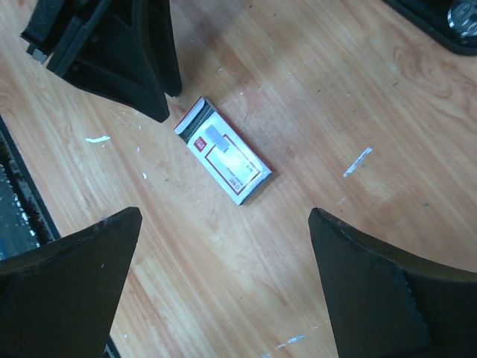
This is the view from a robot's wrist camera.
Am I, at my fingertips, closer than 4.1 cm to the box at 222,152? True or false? False.
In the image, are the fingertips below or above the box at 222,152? Below.
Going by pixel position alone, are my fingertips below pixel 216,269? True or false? False.
